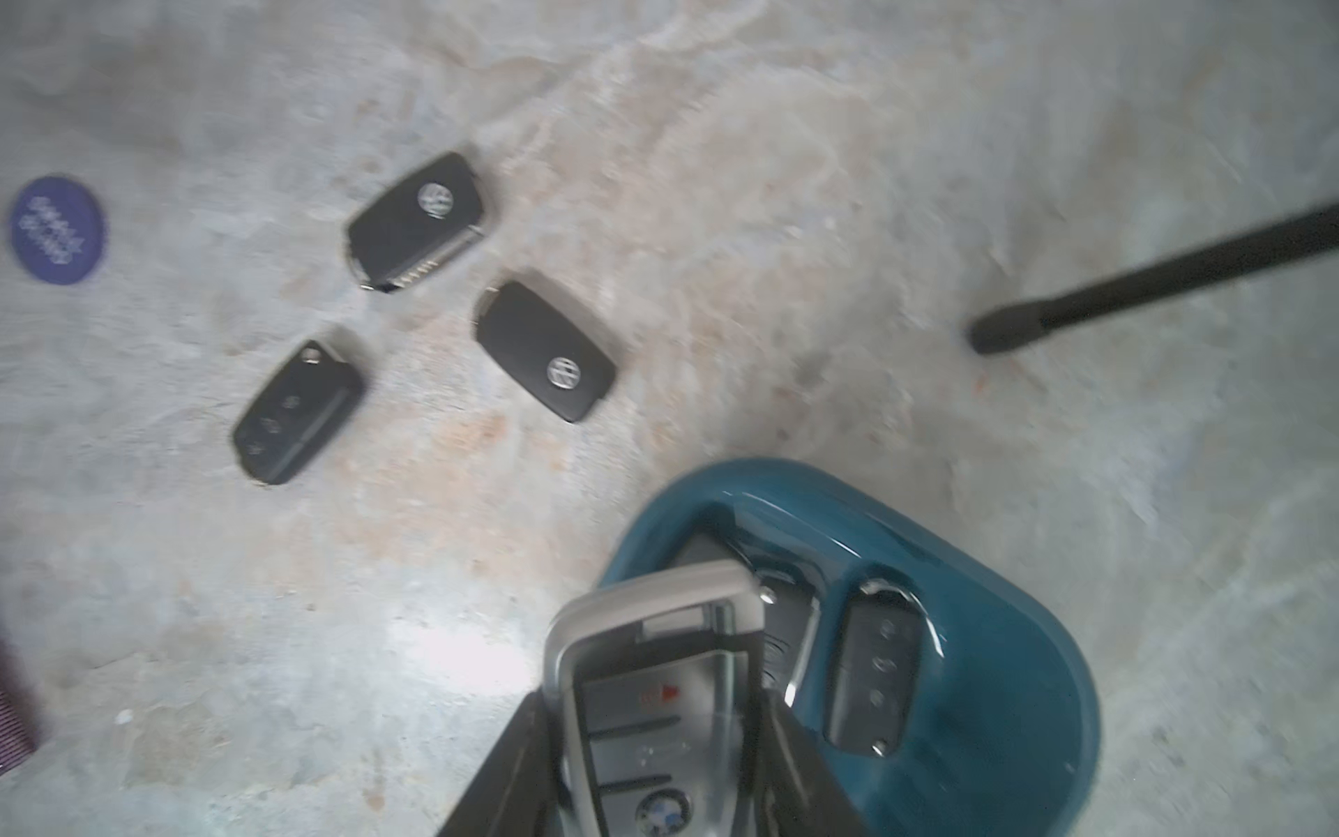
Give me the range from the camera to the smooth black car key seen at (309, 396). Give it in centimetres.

21.7 centimetres, roughly.

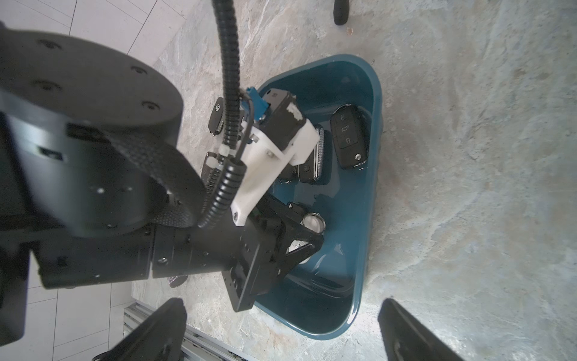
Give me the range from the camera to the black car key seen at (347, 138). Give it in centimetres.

22.3 centimetres, roughly.

